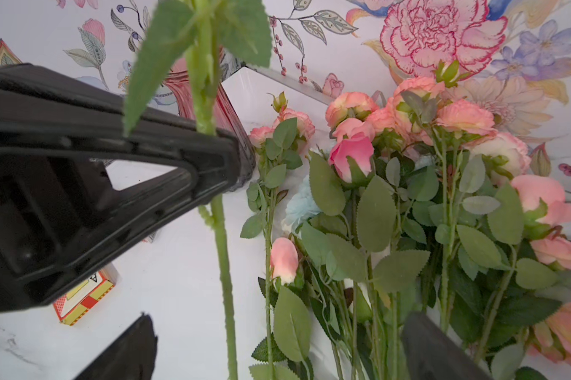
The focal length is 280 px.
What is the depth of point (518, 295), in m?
0.276
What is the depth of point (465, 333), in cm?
27.7
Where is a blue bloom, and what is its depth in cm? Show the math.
Position in the image: (552, 46)
Edge pixels: (541, 26), (555, 57)
Apparent size = √((555 - 541)² + (57 - 26)²) = 34 px
True size ≈ 3.8 cm
Distance = focal length · true size / apparent size = 280 · 3.8 / 34 = 31.3 cm
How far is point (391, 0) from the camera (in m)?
0.405
